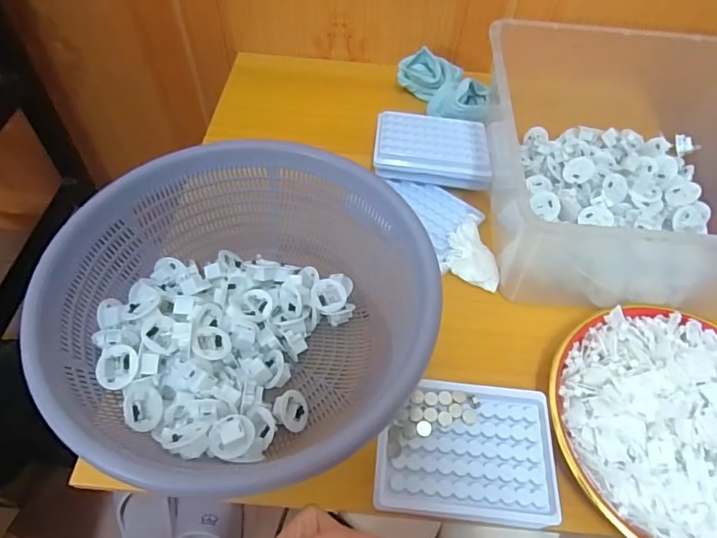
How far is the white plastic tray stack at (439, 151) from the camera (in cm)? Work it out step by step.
Endpoints: (374, 143), (489, 158)
Actual span: about 13.4 cm
Apparent span = sqrt((489 - 374)^2 + (158 - 143)^2) = 116 px
Focal length: about 480 px
Distance = focal length * actual span / apparent span = 480 * 13.4 / 116 = 55.4 cm
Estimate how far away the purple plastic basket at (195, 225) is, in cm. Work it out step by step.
Endpoints: (20, 312), (442, 312)
Actual span: about 34.9 cm
Apparent span = 442 - 20 = 422 px
Distance = focal length * actual span / apparent span = 480 * 34.9 / 422 = 39.7 cm
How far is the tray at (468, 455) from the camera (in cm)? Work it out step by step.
Endpoints: (376, 458), (554, 458)
Actual span: about 13.8 cm
Apparent span = 554 - 376 = 178 px
Distance = focal length * actual span / apparent span = 480 * 13.8 / 178 = 37.2 cm
